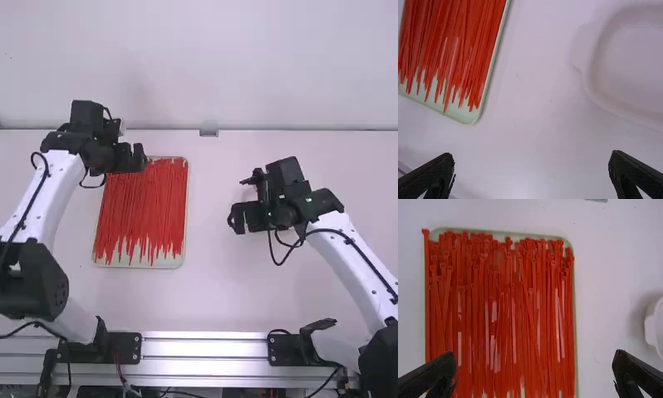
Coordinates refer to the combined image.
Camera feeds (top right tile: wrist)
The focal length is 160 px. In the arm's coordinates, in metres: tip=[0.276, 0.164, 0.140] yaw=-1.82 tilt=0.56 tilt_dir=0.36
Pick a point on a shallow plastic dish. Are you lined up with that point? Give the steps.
Shallow plastic dish: at (629, 75)
Going straight down, the gripper lands at: (569, 122)
Offset right in the image ≈ 0.085 m
Offset up in the image ≈ 0.070 m
Image right, in the arm's axes = (cos(yaw), sin(yaw)) = (cos(-1.82), sin(-1.82)) = (-0.247, -0.969)
Image up, in the arm's axes = (-sin(yaw), cos(yaw)) = (0.969, -0.247)
Move = offset right × image right + offset up × image up = 0.085 × (-0.247, -0.969) + 0.070 × (0.969, -0.247) = (0.047, -0.100) m
Target = tip + move = (0.276, 0.164) + (0.047, -0.100) = (0.323, 0.064) m
Distance to move = √(0.047² + (-0.100)²) = 0.110 m
Lined up (within 0.02 m)? 0.110 ≥ 0.02, so no
